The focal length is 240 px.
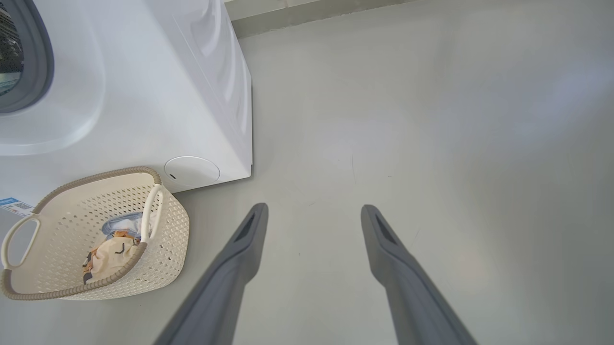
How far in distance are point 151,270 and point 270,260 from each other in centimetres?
19.8

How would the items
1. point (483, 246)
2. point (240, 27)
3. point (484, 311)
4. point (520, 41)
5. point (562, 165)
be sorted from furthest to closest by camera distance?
point (240, 27), point (520, 41), point (562, 165), point (483, 246), point (484, 311)

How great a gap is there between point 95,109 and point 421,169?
59.4cm

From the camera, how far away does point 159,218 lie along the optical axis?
0.389m

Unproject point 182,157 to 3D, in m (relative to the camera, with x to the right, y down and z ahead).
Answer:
(-0.245, -0.029, 0.464)

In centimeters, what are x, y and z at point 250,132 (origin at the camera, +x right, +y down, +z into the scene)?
(-14.3, -10.1, 60.5)

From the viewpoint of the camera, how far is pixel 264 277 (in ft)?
1.396

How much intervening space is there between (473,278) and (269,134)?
1.718 ft

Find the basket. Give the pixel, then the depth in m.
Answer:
(168, 240), 0.416 m

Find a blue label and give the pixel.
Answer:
(15,204)

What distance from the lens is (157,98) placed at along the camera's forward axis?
352 millimetres

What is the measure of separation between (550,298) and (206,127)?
604 millimetres

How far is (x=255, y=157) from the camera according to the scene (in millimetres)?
594

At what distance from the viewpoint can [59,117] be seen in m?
0.369

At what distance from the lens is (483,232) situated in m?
0.397

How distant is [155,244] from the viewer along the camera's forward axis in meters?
0.375

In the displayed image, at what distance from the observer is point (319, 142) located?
0.585 m

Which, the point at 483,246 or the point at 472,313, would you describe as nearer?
the point at 472,313

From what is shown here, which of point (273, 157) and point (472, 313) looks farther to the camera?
point (273, 157)
